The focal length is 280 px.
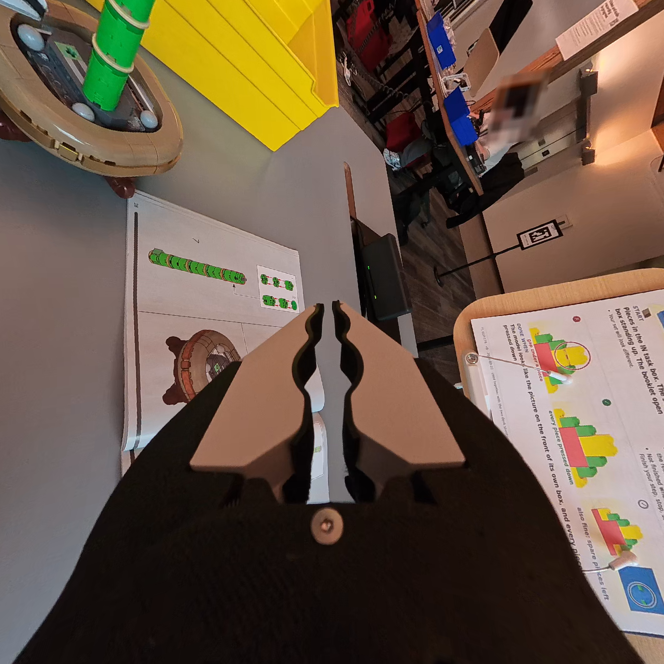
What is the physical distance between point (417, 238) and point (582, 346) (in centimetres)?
292.9

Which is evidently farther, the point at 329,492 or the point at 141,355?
the point at 329,492

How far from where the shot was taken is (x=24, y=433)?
0.147 metres

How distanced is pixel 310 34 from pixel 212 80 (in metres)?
0.190

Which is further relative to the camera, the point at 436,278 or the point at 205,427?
the point at 436,278

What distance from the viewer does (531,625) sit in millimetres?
40

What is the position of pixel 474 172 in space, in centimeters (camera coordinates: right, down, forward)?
(112.1, -125.1, 218.9)

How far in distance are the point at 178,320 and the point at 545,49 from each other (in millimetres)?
6977

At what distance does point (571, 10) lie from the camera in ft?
13.703

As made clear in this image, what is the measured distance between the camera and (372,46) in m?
2.873

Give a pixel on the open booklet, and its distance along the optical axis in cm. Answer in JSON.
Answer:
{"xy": [215, 287], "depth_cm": 25.2}

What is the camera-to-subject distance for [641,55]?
4.105m

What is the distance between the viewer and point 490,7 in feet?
16.224

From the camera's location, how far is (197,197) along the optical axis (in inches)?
10.32

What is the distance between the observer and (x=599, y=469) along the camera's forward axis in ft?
0.853

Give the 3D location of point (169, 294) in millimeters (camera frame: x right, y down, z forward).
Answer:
(-128, -30, 220)

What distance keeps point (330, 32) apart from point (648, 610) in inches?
26.04
